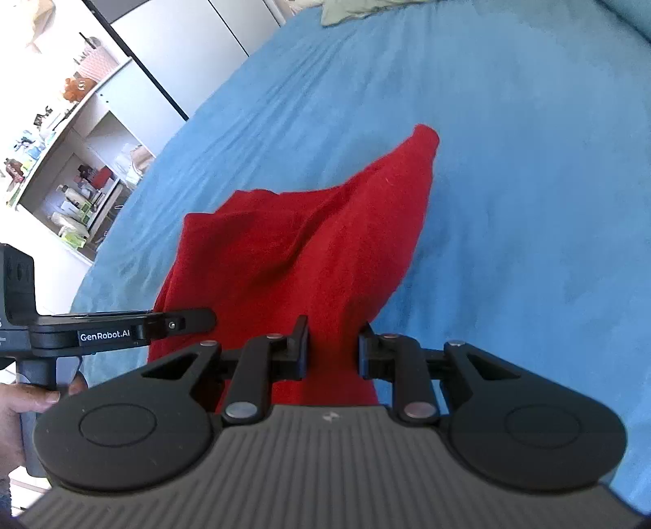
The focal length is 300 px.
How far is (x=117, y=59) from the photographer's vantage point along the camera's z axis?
0.563 metres

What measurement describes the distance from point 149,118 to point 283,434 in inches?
38.49

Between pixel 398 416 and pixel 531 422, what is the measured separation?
30 mm

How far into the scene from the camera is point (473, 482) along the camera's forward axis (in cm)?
3.7

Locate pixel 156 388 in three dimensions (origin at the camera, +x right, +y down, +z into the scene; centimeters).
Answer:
(-4.2, 3.0, 6.0)

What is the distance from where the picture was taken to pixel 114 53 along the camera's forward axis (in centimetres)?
54.6

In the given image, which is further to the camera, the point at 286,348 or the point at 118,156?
the point at 118,156

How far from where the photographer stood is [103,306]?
453 millimetres

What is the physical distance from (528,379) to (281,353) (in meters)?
0.073

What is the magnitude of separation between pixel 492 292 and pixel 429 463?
186 mm

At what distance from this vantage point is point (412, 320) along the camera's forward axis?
213mm

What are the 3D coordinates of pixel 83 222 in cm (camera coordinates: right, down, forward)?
(-94.7, -15.1, 86.6)

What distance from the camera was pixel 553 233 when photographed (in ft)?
0.650

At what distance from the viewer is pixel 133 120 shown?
677 millimetres

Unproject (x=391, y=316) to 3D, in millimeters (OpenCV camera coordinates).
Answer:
(45, 40, 222)

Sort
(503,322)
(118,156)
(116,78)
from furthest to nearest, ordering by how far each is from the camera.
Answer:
(118,156) > (116,78) > (503,322)

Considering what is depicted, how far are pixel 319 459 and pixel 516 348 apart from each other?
179mm

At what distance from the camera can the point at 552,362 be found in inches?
6.00

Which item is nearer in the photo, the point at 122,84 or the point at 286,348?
the point at 286,348

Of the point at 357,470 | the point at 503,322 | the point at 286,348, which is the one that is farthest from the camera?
the point at 503,322

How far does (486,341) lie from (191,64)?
1123 mm

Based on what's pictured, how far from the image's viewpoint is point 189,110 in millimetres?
840
